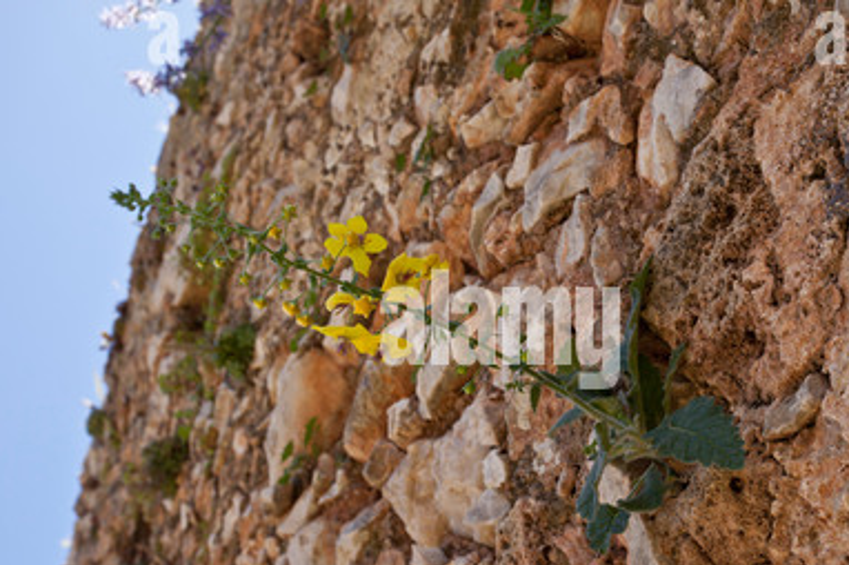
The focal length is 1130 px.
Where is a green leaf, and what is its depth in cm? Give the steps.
Position in the image: (634, 341)
Opposite edges: (641, 419), (647, 261)
Size in the image = √((647 - 641)² + (419 - 261)²) = 158 px
True size ≈ 9.6 cm
Depth = focal length · true size / size in the image = 1130 · 9.6 / 158 = 68.7 cm
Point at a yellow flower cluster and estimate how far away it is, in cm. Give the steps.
Position in the image: (358, 296)
Opposite edges: (312, 328), (434, 254)
Size in the image = √((434 - 312)² + (328 - 254)²) = 143 px
True size ≈ 9.3 cm
Depth = focal length · true size / size in the image = 1130 · 9.3 / 143 = 73.5 cm
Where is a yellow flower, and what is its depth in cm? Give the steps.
Position in the image: (354, 336)
Opposite edges: (314, 328), (378, 345)
Size in the image = √((378 - 314)² + (345 - 328)²) = 66 px
True size ≈ 4.1 cm
Depth = focal length · true size / size in the image = 1130 · 4.1 / 66 = 70.2 cm
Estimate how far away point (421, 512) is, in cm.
96.4
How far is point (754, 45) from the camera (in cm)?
70.4
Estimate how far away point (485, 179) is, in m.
0.981
